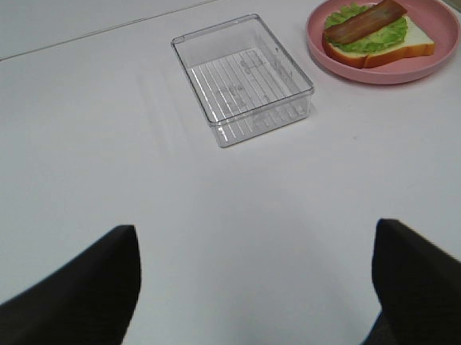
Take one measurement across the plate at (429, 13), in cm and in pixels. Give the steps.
Actual span ≈ 20.3 cm
Edges: (307, 35), (459, 35)
Apparent span = 459 − 307 = 152 px
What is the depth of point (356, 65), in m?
0.536
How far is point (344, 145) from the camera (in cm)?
46.3
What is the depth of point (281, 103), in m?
0.458
